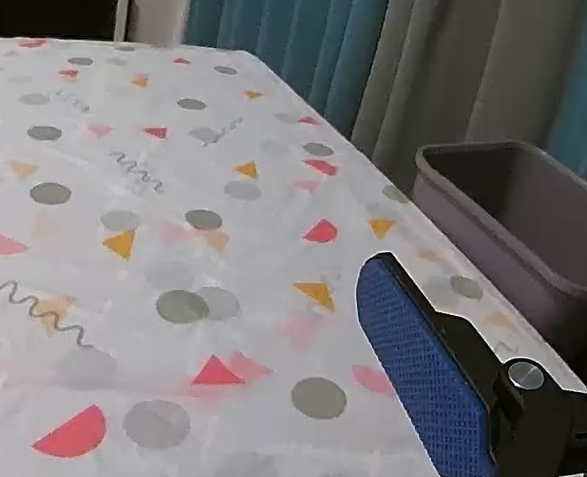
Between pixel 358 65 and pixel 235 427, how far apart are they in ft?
2.083

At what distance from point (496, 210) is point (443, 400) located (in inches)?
23.68

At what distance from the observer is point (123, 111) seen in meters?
0.517

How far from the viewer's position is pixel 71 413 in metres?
0.236

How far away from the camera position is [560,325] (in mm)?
390

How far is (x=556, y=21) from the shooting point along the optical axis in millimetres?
551

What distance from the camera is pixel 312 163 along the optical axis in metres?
0.525

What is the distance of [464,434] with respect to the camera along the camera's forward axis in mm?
82

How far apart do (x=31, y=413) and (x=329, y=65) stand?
731 mm

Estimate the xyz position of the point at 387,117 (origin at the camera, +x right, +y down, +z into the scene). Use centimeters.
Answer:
(13.1, -15.8, 71.8)

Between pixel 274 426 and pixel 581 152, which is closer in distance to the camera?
pixel 274 426

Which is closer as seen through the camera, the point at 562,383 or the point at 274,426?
the point at 274,426

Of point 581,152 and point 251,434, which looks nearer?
point 251,434

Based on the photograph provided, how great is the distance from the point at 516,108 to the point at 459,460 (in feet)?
2.038

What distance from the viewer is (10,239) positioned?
0.320 meters

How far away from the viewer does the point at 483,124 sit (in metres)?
0.650

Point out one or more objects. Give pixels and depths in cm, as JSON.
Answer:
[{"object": "table", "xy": [3, 173], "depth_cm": 37.5}]

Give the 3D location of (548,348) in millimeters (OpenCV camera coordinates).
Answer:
(195, 89, 369)
